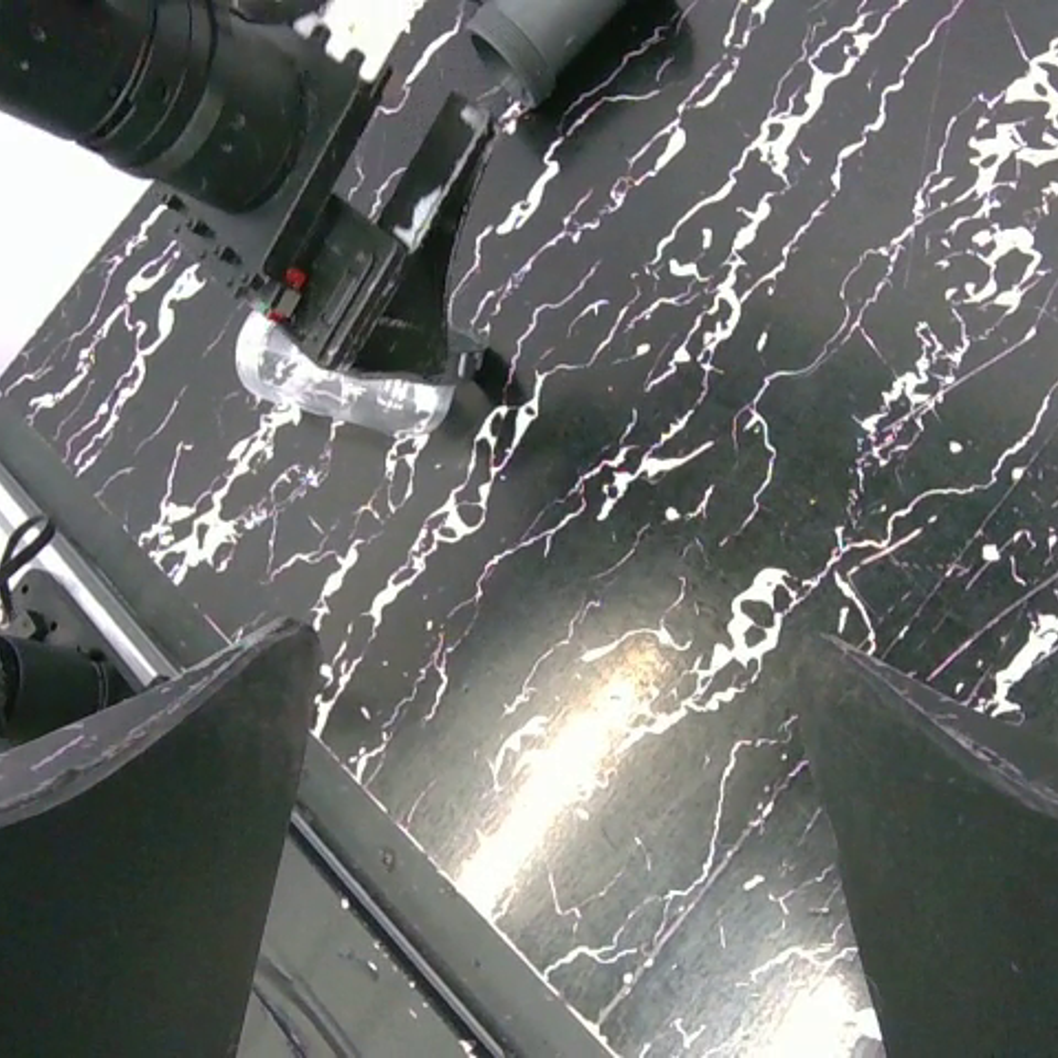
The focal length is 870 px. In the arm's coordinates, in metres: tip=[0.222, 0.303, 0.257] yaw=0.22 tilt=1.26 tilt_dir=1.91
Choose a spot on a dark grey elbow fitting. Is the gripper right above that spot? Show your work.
Dark grey elbow fitting: at (525, 38)
Spot straight below the gripper: (765, 776)
Gap right in the image ≈ -0.081 m
Gap up in the image ≈ 0.388 m
Image right, in the arm's axes = (cos(yaw), sin(yaw)) = (cos(0.22), sin(0.22)) = (0.976, 0.218)
Image up, in the arm's axes = (-sin(yaw), cos(yaw)) = (-0.218, 0.976)
Move = gap right · image right + gap up · image up = -0.081 · (0.976, 0.218) + 0.388 · (-0.218, 0.976) = (-0.164, 0.361) m
Goal = tip + move = (0.222, 0.303) + (-0.164, 0.361) = (0.058, 0.664) m
Distance to move = √((-0.164)² + 0.361²) = 0.397 m
Lined up (within 0.02 m)? 0.397 ≥ 0.02, so no
